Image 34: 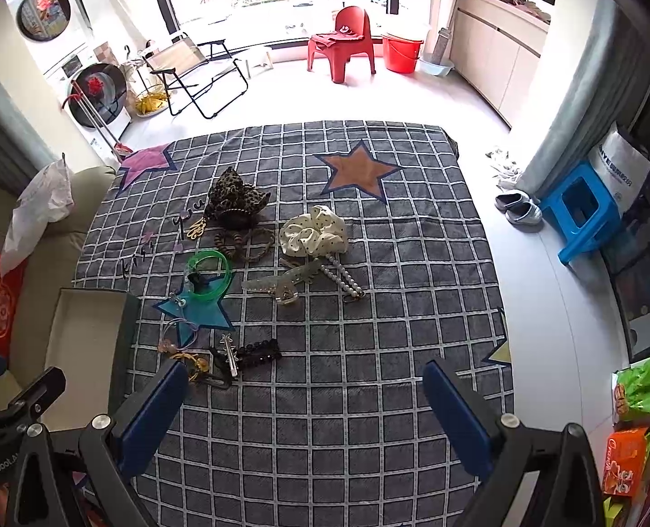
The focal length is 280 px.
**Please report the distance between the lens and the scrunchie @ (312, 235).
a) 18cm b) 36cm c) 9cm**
b) 36cm

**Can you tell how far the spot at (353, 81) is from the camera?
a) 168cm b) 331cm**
a) 168cm

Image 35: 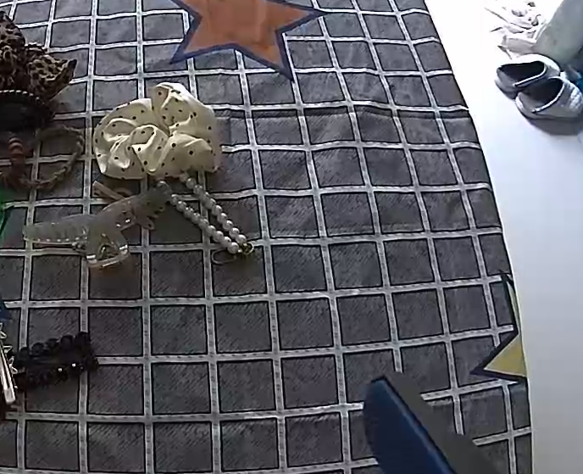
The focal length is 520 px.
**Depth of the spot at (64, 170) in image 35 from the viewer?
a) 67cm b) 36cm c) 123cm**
b) 36cm

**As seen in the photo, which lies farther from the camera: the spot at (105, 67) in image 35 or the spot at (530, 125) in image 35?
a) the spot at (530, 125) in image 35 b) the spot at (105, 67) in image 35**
a) the spot at (530, 125) in image 35

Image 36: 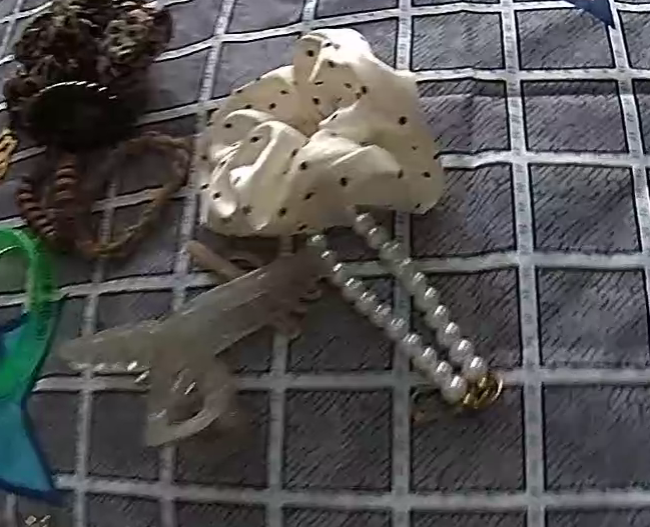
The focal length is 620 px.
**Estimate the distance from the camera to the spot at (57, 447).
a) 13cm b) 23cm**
b) 23cm

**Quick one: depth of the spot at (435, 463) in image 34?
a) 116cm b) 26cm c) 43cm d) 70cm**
b) 26cm

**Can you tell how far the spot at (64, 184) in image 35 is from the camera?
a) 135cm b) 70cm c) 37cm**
c) 37cm

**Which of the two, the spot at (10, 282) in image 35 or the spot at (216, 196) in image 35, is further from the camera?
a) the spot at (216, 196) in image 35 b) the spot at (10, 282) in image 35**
a) the spot at (216, 196) in image 35

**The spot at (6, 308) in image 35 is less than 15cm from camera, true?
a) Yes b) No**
b) No

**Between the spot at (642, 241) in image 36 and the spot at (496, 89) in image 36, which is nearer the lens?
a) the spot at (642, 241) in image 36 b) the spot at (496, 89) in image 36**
a) the spot at (642, 241) in image 36

